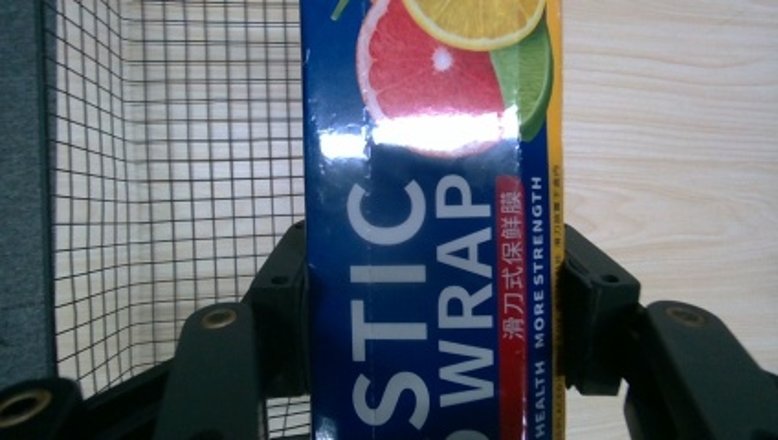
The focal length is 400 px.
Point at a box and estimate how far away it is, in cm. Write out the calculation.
Position in the image: (433, 99)
Opposite edges: (307, 220), (560, 218)
Span in pixels = √((560 - 307)² + (220 - 218)²) = 253 px
True span ≈ 4.7 cm
Depth = focal length · true span / span in pixels = 400 · 4.7 / 253 = 7.4 cm
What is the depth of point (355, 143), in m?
0.074
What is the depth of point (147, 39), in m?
0.253
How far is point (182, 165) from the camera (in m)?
0.257
